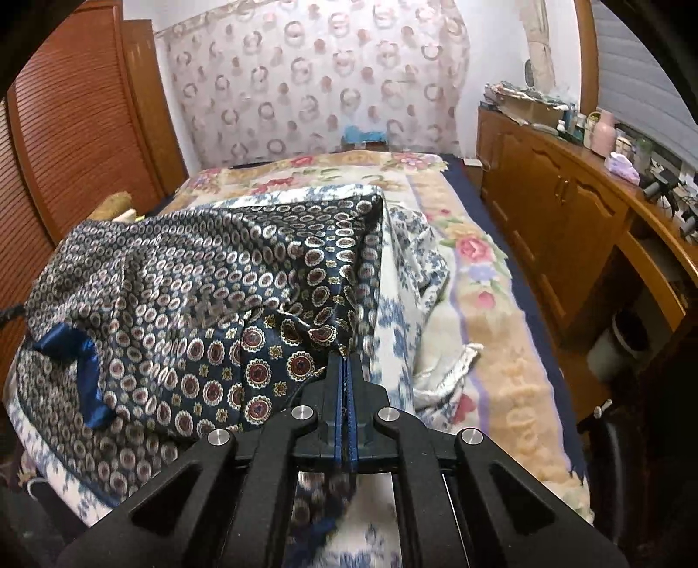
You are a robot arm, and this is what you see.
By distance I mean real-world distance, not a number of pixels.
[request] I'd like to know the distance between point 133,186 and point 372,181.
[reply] 120.4 cm
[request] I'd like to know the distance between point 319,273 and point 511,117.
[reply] 169.7 cm
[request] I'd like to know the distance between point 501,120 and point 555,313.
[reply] 121.0 cm
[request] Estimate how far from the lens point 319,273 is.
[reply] 16.4 cm
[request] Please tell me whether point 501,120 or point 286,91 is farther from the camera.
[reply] Point 286,91
